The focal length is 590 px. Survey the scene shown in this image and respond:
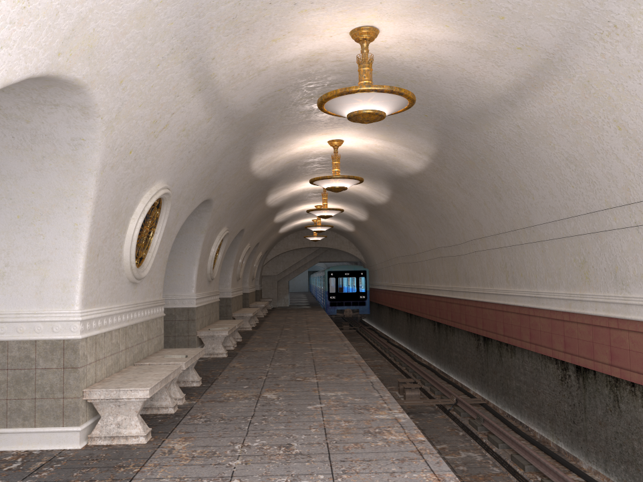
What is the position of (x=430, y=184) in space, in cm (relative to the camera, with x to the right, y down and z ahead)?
(217, -113, 1179)

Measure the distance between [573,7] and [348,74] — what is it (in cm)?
311

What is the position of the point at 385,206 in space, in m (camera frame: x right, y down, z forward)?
(1.80, -0.96, 16.70)

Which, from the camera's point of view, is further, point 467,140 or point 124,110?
point 467,140

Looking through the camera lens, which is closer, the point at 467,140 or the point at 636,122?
the point at 636,122

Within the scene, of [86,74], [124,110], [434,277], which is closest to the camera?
[86,74]

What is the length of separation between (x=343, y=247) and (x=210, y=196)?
2054cm

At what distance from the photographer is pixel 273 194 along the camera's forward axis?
15.0m

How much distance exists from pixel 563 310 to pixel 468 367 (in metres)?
5.36

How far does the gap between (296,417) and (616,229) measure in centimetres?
403

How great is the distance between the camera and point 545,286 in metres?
8.67

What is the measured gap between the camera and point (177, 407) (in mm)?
6815

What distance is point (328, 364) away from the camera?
10171 millimetres

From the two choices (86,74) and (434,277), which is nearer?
(86,74)

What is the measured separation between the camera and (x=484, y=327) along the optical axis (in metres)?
11.6

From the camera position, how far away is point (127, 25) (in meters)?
4.04

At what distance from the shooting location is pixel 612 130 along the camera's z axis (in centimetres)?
575

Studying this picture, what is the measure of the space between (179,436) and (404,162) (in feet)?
24.4

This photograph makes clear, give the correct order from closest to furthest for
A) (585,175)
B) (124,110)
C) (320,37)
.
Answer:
(124,110) → (320,37) → (585,175)

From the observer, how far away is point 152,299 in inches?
316

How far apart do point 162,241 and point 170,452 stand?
143 inches

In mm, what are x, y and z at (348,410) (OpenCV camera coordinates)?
(303, 1895, 6642)

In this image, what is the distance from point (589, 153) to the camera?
635 centimetres
